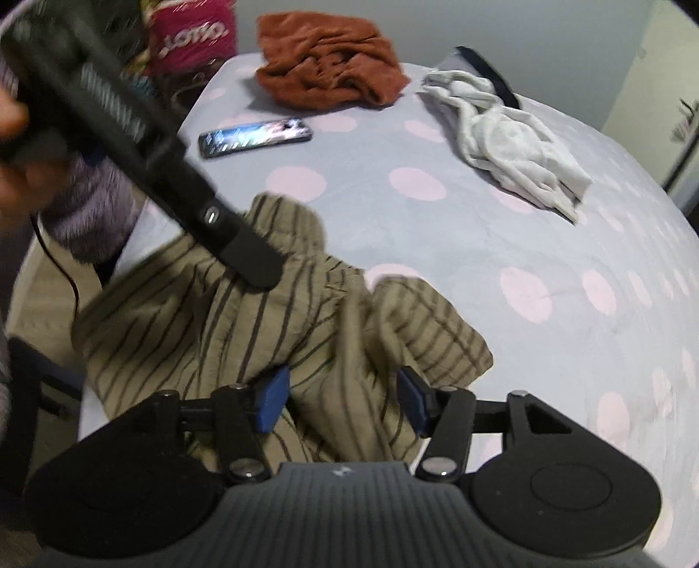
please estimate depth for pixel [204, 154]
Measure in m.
0.372 m.
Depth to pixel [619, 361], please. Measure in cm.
28.5 cm.
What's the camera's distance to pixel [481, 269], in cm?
32.3 cm.
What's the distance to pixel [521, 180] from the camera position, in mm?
402 mm.
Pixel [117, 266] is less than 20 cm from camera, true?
No.
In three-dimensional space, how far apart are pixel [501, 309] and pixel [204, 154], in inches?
15.7 in.
